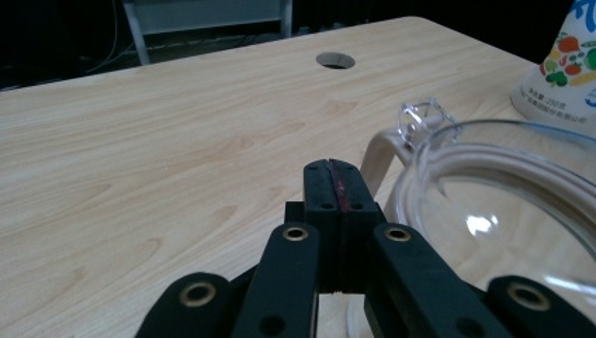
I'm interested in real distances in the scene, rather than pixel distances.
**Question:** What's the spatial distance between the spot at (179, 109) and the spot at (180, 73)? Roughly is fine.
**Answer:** 69 mm

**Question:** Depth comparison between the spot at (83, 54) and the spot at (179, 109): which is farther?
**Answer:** the spot at (83, 54)

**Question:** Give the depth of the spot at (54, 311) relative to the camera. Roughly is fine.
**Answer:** 153 mm

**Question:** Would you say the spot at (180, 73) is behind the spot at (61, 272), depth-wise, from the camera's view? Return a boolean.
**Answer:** true

